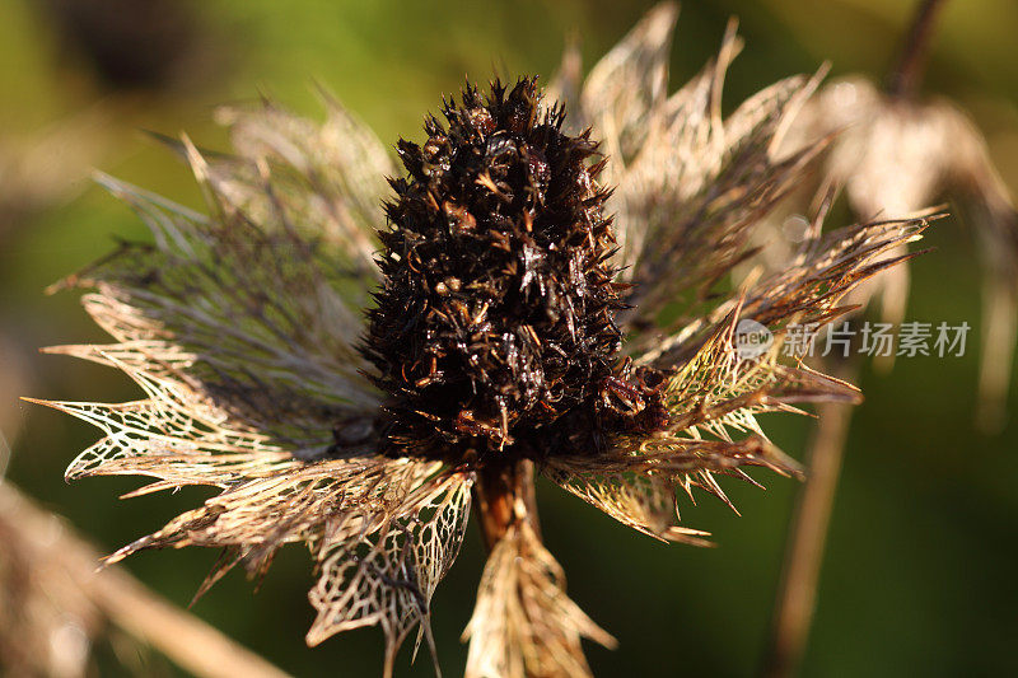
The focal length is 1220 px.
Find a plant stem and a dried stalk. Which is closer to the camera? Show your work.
Plant stem: at (505, 499), depth ≈ 10.1 cm
Dried stalk: at (808, 541), depth ≈ 13.1 cm
Comparison: 10.1 < 13.1
Closer: plant stem
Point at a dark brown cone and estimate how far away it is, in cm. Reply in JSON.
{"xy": [495, 285], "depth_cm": 9.5}
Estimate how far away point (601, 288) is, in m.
0.098
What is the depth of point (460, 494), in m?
0.097
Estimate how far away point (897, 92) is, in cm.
13.7
